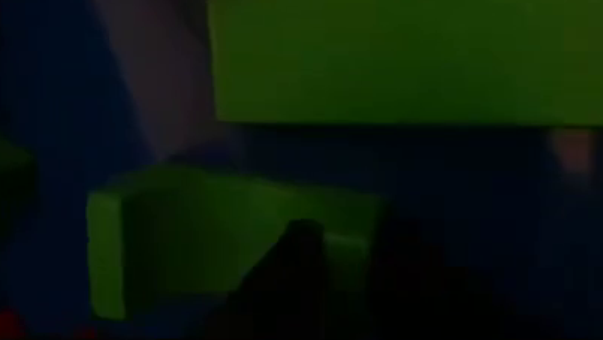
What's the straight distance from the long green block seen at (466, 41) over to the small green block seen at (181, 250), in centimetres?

They're about 7.7 centimetres apart.

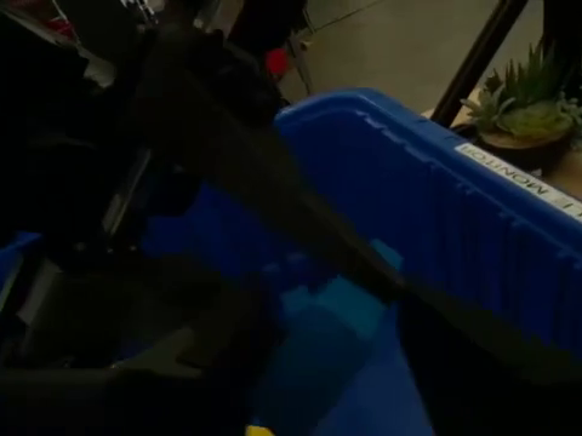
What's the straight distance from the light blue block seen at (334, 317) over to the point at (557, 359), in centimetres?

They're about 5.0 centimetres apart.

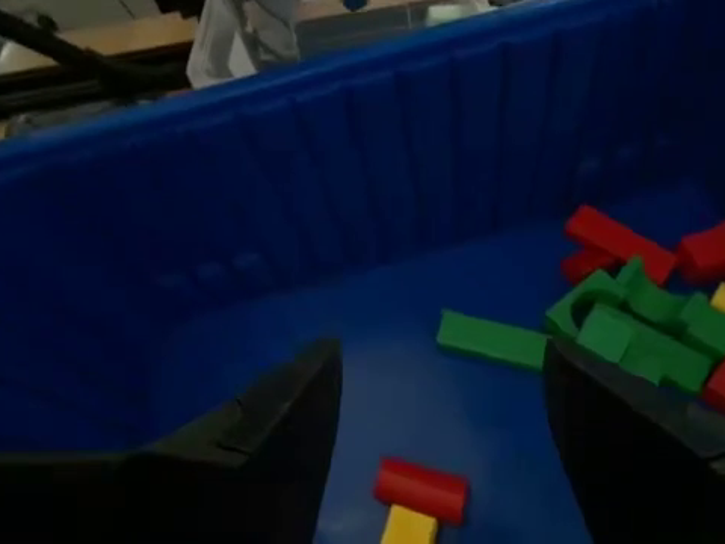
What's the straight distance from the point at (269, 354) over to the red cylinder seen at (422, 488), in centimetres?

They're about 17.1 centimetres apart.

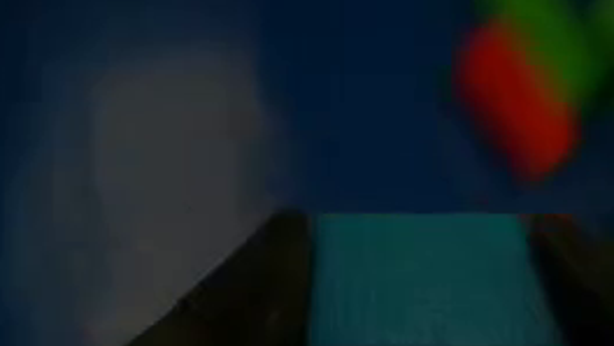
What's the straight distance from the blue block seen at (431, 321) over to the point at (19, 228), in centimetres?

They're about 27.6 centimetres apart.

